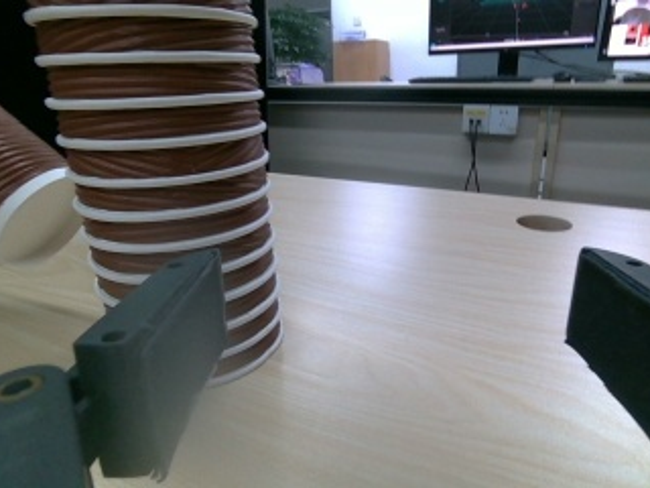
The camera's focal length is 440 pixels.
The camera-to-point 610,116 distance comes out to 1175 mm.
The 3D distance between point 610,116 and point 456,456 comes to 1334 mm.
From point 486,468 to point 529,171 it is 1368 mm.
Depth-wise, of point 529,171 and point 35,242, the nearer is point 35,242.
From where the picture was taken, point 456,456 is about 164 mm away.
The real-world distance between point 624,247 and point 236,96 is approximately 329 mm.
